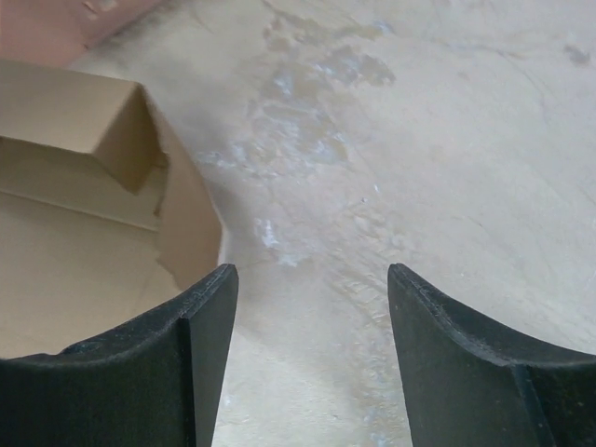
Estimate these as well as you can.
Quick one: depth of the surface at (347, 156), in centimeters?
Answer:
Looking through the camera, the surface at (347, 156) is about 29.7 cm away.
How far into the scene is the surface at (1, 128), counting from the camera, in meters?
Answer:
The z-distance from the camera to the surface at (1, 128) is 0.215 m.
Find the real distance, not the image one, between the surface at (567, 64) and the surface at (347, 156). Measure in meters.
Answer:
Taking depth into account, the surface at (567, 64) and the surface at (347, 156) are 0.195 m apart.
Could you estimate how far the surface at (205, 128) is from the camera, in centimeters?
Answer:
From the viewpoint of this photo, the surface at (205, 128) is 32.0 cm away.
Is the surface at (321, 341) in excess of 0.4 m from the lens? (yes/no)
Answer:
no
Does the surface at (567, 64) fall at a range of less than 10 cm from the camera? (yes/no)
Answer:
no
